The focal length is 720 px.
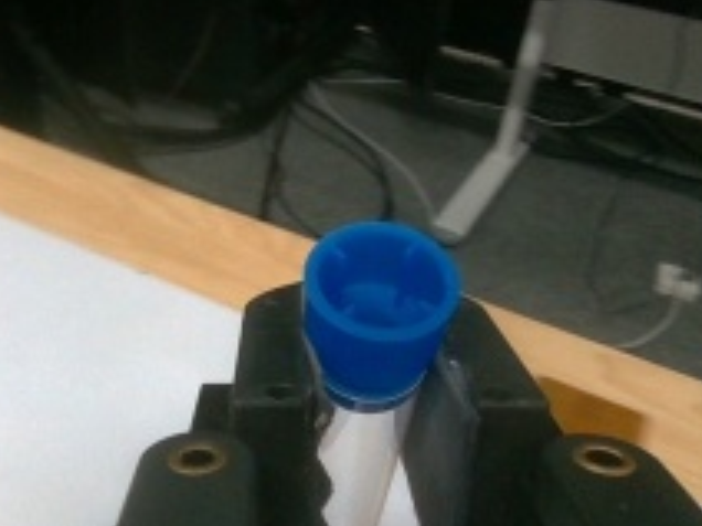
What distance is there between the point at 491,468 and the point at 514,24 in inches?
82.56

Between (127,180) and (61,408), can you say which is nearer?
(61,408)

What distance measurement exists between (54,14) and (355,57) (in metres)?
0.92

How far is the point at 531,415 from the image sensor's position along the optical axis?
0.07 metres

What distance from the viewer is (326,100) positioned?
1.92 m

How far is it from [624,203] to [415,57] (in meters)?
0.57

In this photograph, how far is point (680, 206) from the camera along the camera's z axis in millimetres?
1679

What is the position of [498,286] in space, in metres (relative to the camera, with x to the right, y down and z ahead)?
(0.277, 0.046, 1.404)

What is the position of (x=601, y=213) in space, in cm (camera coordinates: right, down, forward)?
(53.8, -10.5, 162.9)

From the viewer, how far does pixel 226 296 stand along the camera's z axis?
0.41 metres

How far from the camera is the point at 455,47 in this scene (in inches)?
83.15

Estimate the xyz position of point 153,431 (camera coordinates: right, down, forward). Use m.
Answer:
(-0.086, 0.074, 0.304)

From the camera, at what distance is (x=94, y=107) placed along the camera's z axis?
151.6 centimetres

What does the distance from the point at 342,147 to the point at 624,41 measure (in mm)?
634

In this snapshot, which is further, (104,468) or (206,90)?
(206,90)

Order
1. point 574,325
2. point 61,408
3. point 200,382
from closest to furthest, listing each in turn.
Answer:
point 61,408
point 200,382
point 574,325

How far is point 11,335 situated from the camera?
0.34 meters

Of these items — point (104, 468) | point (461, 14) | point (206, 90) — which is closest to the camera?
point (104, 468)

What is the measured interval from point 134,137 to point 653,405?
141.6 centimetres

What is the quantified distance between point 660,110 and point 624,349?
95.2 centimetres

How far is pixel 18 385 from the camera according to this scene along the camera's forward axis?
0.32 metres

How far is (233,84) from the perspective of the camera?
5.336 feet

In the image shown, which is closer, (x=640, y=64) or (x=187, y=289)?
(x=187, y=289)
